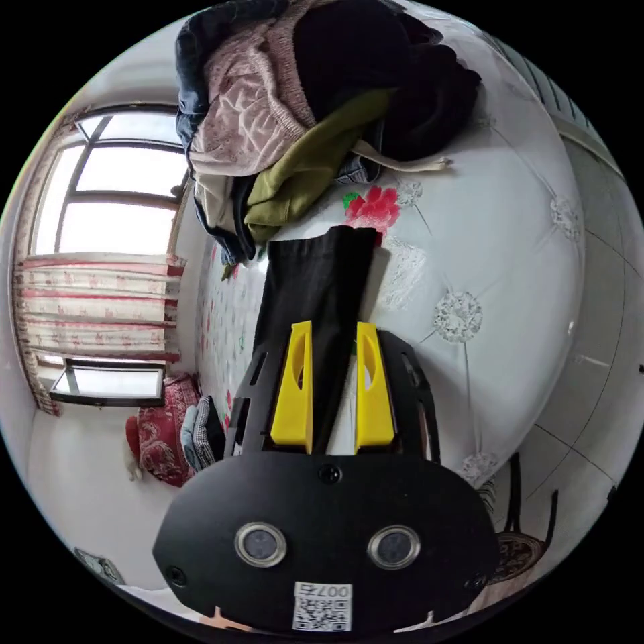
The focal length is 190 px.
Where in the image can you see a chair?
(516, 537)

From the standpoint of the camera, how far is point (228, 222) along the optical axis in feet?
1.384

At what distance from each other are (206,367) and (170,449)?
29.90 inches

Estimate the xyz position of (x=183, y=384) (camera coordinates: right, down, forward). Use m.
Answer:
(-1.420, 0.560, 1.574)

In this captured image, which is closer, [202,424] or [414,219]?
[414,219]

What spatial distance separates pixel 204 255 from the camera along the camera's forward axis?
1486 millimetres

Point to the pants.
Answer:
(308,282)

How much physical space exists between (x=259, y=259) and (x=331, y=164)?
287mm

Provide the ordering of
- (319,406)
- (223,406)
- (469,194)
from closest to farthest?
(469,194), (319,406), (223,406)

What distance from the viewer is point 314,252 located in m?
0.217

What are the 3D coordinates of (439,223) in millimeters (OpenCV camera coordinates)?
(92, -83, 120)

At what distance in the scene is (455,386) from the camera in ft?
0.355

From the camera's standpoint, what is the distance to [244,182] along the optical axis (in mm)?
292

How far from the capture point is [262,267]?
383mm

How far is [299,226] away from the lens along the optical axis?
0.279 m

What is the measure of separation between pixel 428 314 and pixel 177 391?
6.933ft

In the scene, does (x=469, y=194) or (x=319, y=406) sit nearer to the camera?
(x=469, y=194)

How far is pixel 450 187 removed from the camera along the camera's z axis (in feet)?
0.354

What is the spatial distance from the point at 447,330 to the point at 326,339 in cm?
10.8
